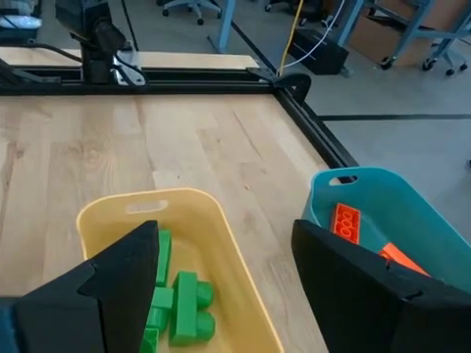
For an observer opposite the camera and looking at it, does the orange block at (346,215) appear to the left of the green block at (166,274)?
Yes

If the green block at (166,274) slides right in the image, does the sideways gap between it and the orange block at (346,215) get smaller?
Yes

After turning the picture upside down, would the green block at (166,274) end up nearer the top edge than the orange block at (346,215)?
Yes

